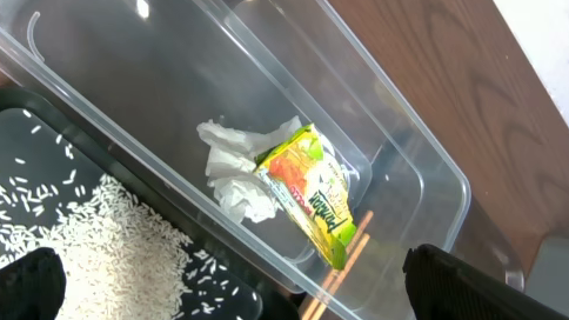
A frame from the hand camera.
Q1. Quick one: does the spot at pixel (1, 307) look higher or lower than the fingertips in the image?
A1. Lower.

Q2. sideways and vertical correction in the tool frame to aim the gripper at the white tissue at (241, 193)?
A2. Right: 0.7 cm, then down: 8.1 cm.

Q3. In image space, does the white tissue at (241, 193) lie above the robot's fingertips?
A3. Yes.

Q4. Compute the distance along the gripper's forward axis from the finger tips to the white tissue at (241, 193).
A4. 14.6 cm.

